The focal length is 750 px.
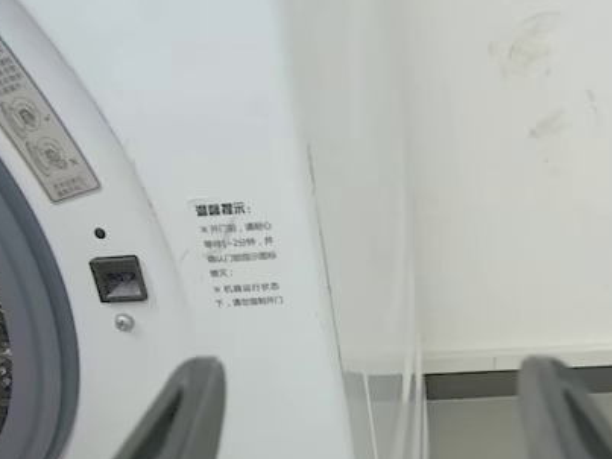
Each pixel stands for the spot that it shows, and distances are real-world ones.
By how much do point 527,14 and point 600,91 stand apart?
118mm

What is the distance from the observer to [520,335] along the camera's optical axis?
3.173 ft

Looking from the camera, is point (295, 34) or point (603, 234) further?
point (603, 234)

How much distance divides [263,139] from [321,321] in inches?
3.15

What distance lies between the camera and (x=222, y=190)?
30.3 centimetres

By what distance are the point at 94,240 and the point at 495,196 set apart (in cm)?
64.7

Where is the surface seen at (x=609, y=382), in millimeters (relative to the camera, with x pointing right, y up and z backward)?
(406, -202, -963)

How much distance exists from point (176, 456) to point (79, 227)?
267 millimetres

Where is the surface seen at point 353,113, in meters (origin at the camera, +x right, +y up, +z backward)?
(0.025, 0.061, -0.408)

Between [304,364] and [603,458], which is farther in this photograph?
[304,364]

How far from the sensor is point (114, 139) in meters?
0.321

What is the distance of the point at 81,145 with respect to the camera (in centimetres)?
32.7

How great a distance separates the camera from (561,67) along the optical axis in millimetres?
836

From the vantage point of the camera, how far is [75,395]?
15.06 inches

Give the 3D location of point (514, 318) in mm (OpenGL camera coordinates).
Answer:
(271, -114, -961)

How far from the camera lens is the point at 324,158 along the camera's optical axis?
0.320 metres

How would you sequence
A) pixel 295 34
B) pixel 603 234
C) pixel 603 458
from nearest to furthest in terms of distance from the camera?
1. pixel 603 458
2. pixel 295 34
3. pixel 603 234

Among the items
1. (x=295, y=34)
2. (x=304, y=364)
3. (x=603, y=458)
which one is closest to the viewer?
(x=603, y=458)

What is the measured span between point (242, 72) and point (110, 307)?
0.450ft

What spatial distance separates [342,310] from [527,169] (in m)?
0.607

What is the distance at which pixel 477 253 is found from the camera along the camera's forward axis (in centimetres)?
93.6

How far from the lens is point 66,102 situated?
0.320 m

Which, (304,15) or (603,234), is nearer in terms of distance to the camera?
(304,15)
